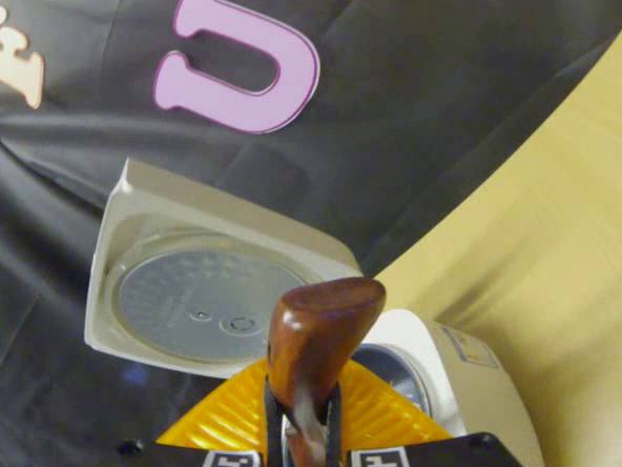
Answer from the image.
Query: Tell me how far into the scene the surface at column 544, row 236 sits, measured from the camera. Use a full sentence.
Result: Looking through the camera, the surface at column 544, row 236 is about 351 mm away.
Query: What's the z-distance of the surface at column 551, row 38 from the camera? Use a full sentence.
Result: From the viewpoint of this photo, the surface at column 551, row 38 is 366 mm away.
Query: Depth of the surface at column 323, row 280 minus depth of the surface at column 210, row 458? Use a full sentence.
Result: The depth of the surface at column 323, row 280 exceeds that of the surface at column 210, row 458 by 196 mm.
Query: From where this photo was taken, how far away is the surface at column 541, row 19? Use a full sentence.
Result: The estimated depth of the surface at column 541, row 19 from the camera is 346 mm.
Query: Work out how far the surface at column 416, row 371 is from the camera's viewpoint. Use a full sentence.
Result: The surface at column 416, row 371 has a depth from the camera of 214 mm.
